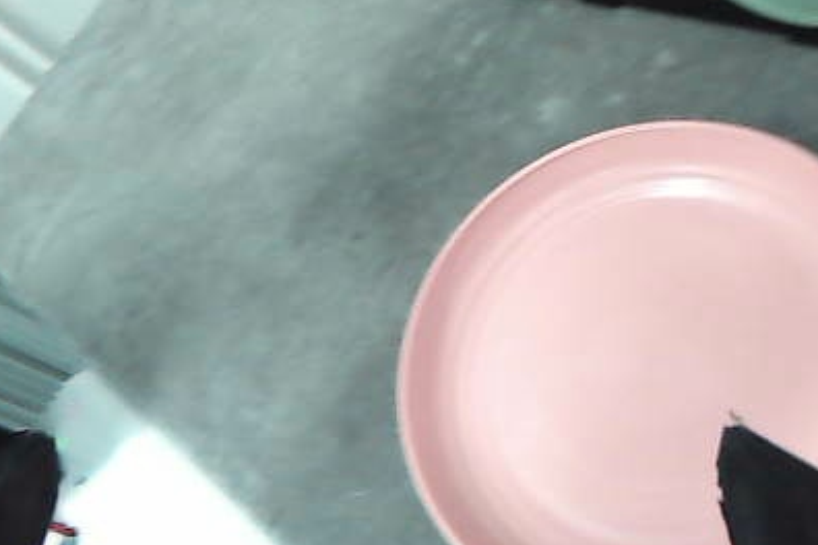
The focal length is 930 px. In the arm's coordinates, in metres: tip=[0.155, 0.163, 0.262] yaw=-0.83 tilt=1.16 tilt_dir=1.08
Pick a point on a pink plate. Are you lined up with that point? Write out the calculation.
Pink plate: pixel (668, 281)
Where the gripper would land, going straight down: below the picture
Error right in the picture ≈ -0.025 m
Error up in the picture ≈ 0.174 m
Picture right, in the arm's axes = (cos(yaw), sin(yaw)) = (cos(-0.83), sin(-0.83)) = (0.675, -0.738)
Picture up, in the arm's axes = (-sin(yaw), cos(yaw)) = (0.738, 0.675)
Move = error right × picture right + error up × picture up = -0.025 × (0.675, -0.738) + 0.174 × (0.738, 0.675) = (0.112, 0.136) m
Target = tip + move = (0.155, 0.163) + (0.112, 0.136) = (0.267, 0.299) m
Distance to move = √(0.112² + 0.136²) = 0.176 m
Lined up (within 0.02 m)? 0.176 ≥ 0.02, so no
